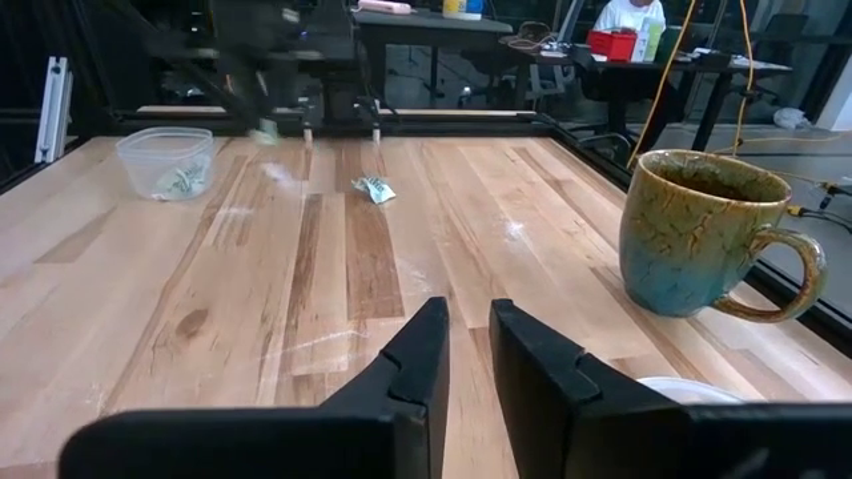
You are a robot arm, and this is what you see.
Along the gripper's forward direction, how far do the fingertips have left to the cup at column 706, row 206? 0.17 m.
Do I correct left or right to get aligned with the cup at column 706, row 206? Right.
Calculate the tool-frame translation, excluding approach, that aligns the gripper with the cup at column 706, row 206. Right 0.17 m; down 0.02 m.
